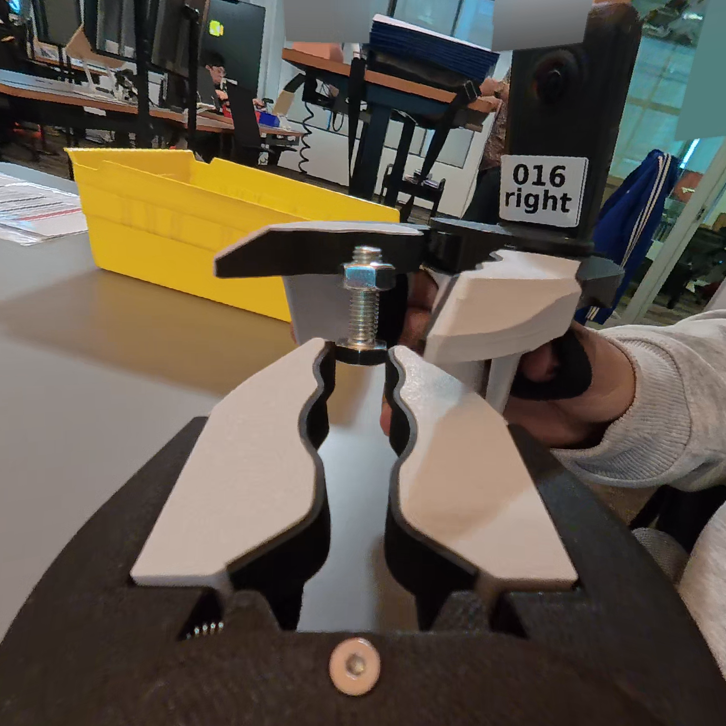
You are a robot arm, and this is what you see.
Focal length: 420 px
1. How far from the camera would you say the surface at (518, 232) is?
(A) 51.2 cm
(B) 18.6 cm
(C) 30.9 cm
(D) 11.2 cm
(B)
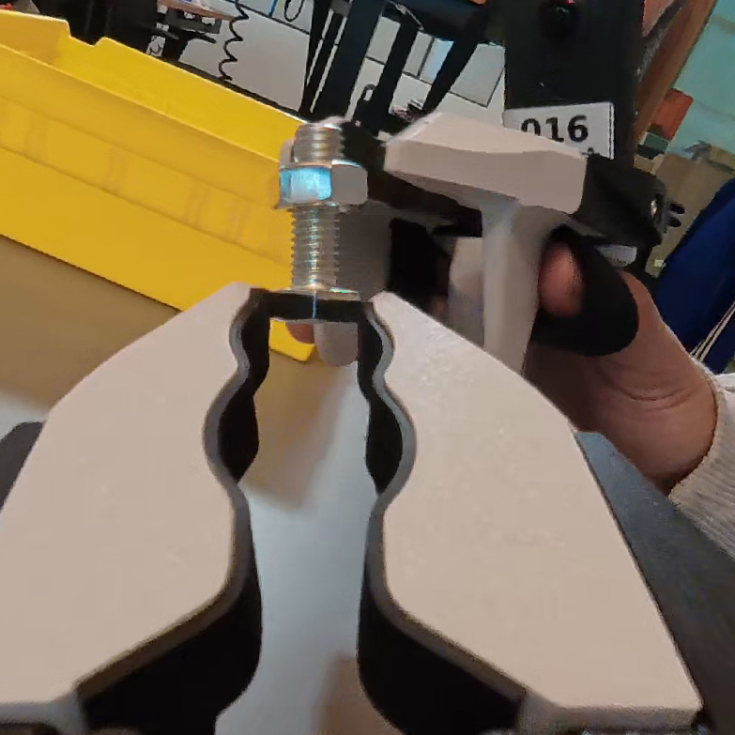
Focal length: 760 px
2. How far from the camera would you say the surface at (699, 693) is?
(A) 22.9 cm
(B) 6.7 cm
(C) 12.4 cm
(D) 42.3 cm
(B)
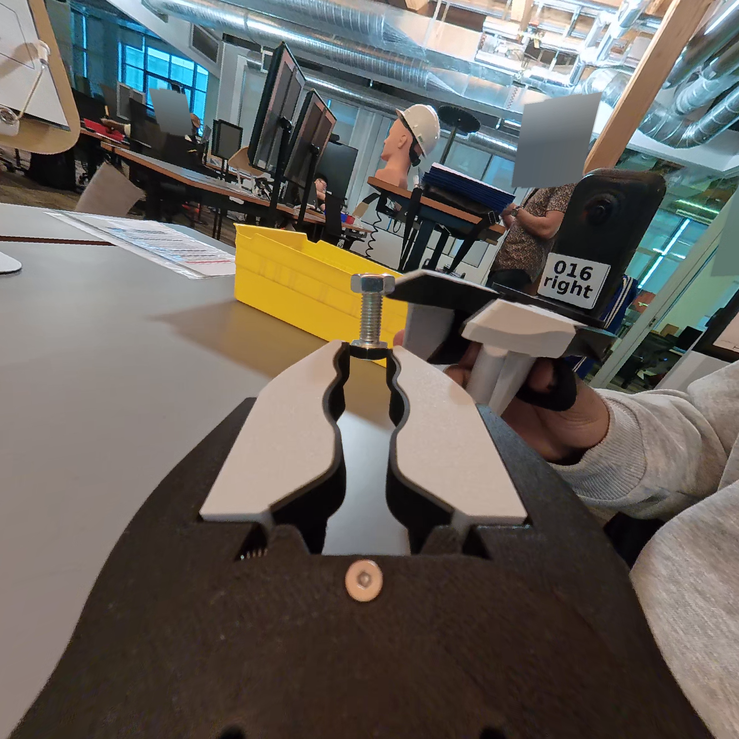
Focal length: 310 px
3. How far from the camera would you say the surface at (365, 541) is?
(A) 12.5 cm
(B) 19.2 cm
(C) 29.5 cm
(B)
